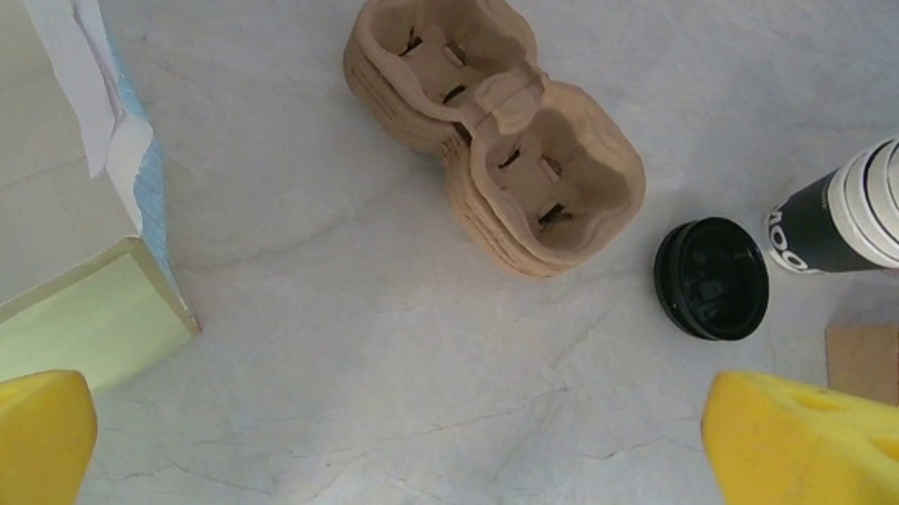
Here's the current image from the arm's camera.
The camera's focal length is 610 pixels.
Estimate the left/right move needed to align the gripper with the round black lid located at (710, 279).
A. 9.5 inches to the right
B. 9.5 inches to the left
A.
Give the lateral move that would center the gripper on the brown cardboard cup tray located at (489, 135).
A. 2.3 inches to the right
B. 2.3 inches to the left
A.
How much distance separates the camera from the brown cardboard cup tray located at (489, 135)?
A. 24.5 inches
B. 14.6 inches
B.
